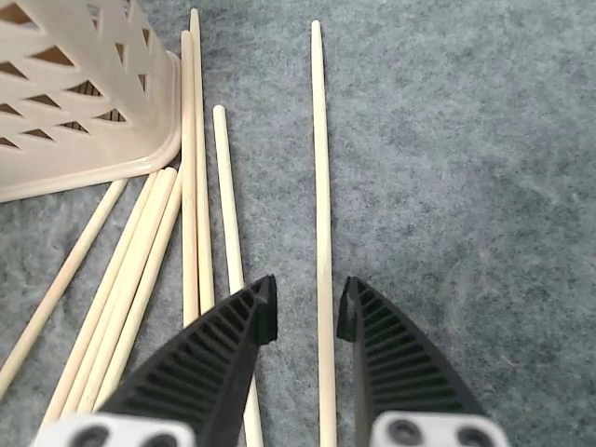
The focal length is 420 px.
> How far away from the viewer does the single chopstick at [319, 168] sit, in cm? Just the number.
18
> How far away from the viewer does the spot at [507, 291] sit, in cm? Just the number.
15
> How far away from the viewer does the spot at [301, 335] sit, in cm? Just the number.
16
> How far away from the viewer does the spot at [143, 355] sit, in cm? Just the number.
17
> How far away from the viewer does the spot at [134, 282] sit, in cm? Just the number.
18
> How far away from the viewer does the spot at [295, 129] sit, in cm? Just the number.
19
